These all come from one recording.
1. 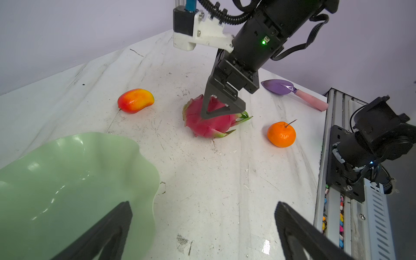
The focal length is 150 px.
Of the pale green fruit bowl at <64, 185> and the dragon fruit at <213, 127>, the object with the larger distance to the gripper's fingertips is the pale green fruit bowl.
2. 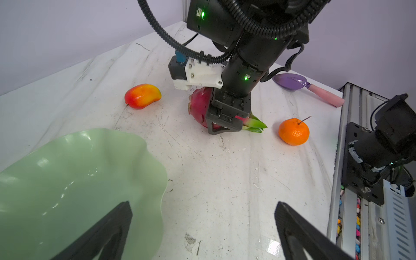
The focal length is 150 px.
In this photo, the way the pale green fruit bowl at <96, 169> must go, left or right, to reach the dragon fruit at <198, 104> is right.
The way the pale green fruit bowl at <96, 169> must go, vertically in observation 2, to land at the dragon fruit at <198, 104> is up.
